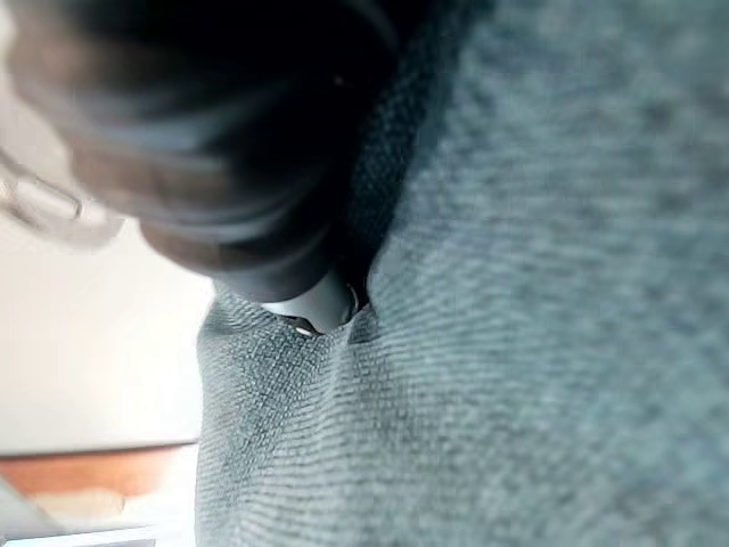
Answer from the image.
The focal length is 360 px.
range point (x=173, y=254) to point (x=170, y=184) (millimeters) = 21
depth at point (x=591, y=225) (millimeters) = 38
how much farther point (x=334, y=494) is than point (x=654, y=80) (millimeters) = 37
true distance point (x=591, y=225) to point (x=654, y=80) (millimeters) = 14
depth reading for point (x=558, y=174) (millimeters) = 40
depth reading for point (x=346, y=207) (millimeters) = 65
